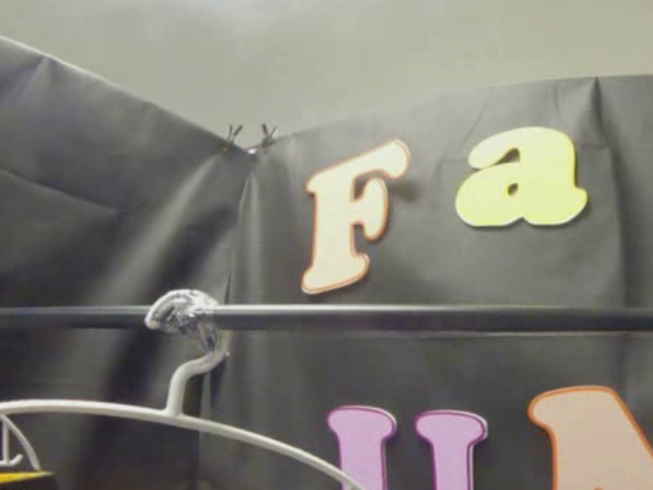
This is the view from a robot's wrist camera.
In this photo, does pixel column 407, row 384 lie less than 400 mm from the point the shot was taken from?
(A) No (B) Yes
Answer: A
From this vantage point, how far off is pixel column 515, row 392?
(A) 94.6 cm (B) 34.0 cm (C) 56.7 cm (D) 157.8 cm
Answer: C
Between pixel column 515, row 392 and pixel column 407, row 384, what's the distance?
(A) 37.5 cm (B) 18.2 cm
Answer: B
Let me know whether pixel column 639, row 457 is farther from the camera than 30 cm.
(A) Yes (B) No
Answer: A
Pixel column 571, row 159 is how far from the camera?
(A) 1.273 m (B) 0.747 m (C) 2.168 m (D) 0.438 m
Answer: B
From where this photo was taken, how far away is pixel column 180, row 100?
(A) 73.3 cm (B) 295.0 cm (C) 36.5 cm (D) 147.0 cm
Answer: D
